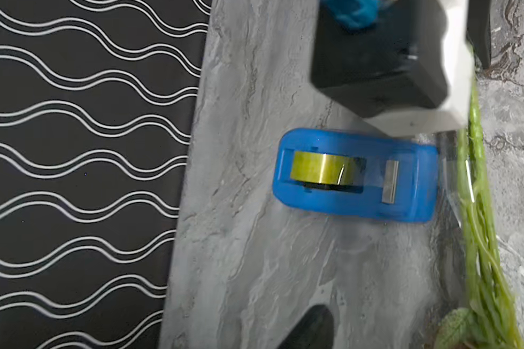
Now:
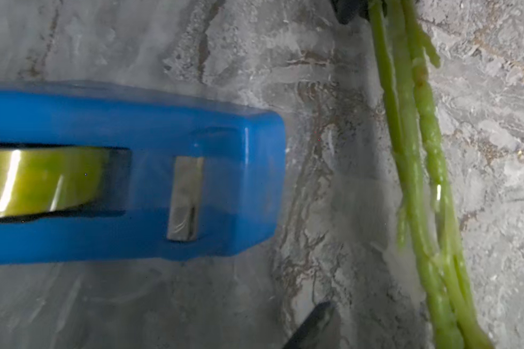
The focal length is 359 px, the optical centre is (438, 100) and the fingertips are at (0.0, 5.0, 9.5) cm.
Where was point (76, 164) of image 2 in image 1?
[346, 164]
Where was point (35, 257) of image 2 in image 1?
[327, 210]
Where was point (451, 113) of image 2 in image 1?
out of view
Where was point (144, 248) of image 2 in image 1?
[370, 208]
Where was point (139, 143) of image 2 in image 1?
[369, 155]
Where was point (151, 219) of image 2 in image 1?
[374, 194]
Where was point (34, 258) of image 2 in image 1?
[326, 210]
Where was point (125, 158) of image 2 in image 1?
[363, 163]
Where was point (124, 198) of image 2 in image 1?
[364, 182]
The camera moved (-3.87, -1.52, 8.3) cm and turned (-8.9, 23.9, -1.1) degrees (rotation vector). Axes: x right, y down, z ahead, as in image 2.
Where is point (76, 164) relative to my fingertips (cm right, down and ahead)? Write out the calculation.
In image 1: (346, 164)
Lens distortion: small
Without the rotation = (346, 164) rotated by (8.9, -23.9, 1.1) degrees = (157, 111)
Shift in x = 157 − 76 = 81 px
Pixels from centre = 157 − 438 = -281 px
Depth = (focal length × move right − pixels from centre × move ahead) ÷ shift = (359 × (-3.87) − (-281) × 8.3) ÷ 81 = (-1389.33 − (-2332.3)) ÷ 81 = 942.97 ÷ 81 = 11.6 cm
Right of the camera = (x − centre x) × depth ÷ focal length = (76 − 438) × 11.6 ÷ 359 = -11.7 cm
Down from the camera = (y − centre y) × depth ÷ focal length = (164 − 100) × 11.6 ÷ 359 = 2.1 cm
From the fingertips = (right, down, depth) − fingertips = (-11.7, 2.1, 11.6) − (0.0, 5.0, 9.5) = (-11.7, -2.9, 2.1) cm
Would the fingertips close on that exact spot? no
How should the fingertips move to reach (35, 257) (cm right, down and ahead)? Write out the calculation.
In image 1: (327, 210)
Lens distortion: small
Without the rotation = (327, 210) rotated by (8.9, -23.9, 1.1) degrees = (132, 167)
Shift in x = 132 − 35 = 97 px
Pixels from centre = 132 − 438 = -306 px
Depth = (focal length × move right − pixels from centre × move ahead) ÷ shift = (359 × (-3.87) − (-306) × 8.3) ÷ 97 = (-1389.33 − (-2539.8)) ÷ 97 = 1150.47 ÷ 97 = 11.9 cm
Right of the camera ≈ -13.4 cm
Down from the camera ≈ 4.9 cm
From the fingertips = (right, down, depth) − fingertips = (-13.4, 4.9, 11.9) − (0.0, 5.0, 9.5) = (-13.4, -0.1, 2.4) cm
Would the fingertips close on that exact spot? no
